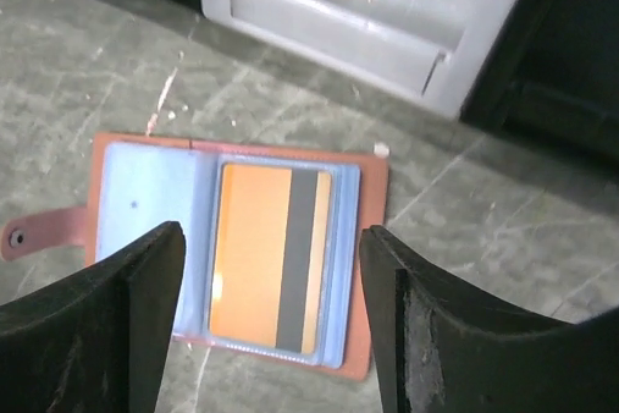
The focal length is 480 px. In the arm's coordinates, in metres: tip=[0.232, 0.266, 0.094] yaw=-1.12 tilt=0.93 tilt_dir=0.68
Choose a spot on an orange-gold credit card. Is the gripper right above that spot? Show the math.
Orange-gold credit card: at (274, 209)
Where the gripper would land: (331, 215)
Gap right in the image ≈ -0.029 m
Gap up in the image ≈ 0.002 m
Image right, in the arm's axes = (cos(yaw), sin(yaw)) = (cos(-1.12), sin(-1.12)) = (0.436, -0.900)
Image up, in the arm's axes = (-sin(yaw), cos(yaw)) = (0.900, 0.436)
Move = gap right × image right + gap up × image up = -0.029 × (0.436, -0.900) + 0.002 × (0.900, 0.436) = (-0.011, 0.027) m
Target = tip + move = (0.232, 0.266) + (-0.011, 0.027) = (0.221, 0.293) m
Length of the move = √((-0.011)² + 0.027²) = 0.029 m
Lined up (within 0.02 m)? 0.029 ≥ 0.02, so no
